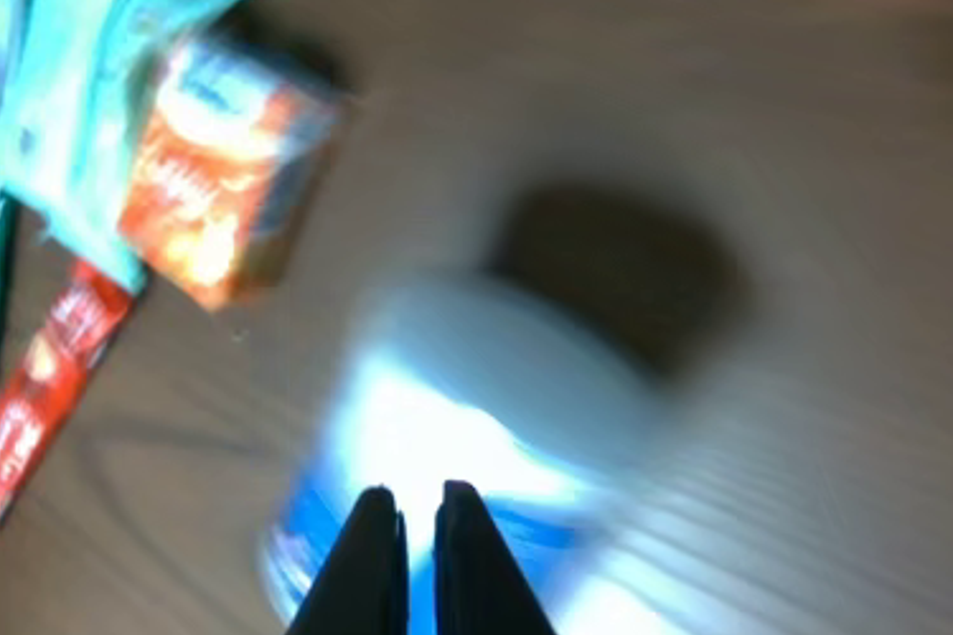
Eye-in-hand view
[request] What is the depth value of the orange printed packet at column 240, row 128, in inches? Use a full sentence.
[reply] The orange printed packet at column 240, row 128 sits 9.7 inches from the camera.
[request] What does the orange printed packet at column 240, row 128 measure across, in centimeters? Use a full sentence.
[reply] To grasp the orange printed packet at column 240, row 128, the gripper must open about 5.4 centimeters.
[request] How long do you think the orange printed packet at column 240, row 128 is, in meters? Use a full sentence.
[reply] End to end, the orange printed packet at column 240, row 128 spans about 0.076 meters.
